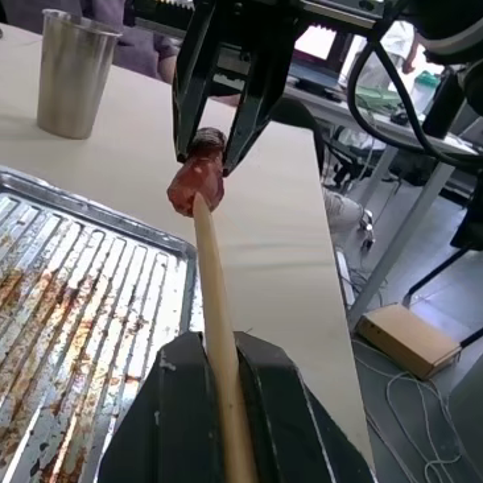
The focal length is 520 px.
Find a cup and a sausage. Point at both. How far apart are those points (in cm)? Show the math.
Cup: at (78, 45), depth ≈ 41.2 cm
Sausage: at (198, 176), depth ≈ 18.1 cm
Difference across the image ≈ 18.9 cm
Depth difference = 41.2 - 18.1 = 23.1 cm
Straight-line distance = √(difference across the image² + depth difference²) = √(18.9² + 23.1²) = 29.8 cm
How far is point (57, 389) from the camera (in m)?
0.190
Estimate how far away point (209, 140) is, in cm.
20.3
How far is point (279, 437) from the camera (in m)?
0.066
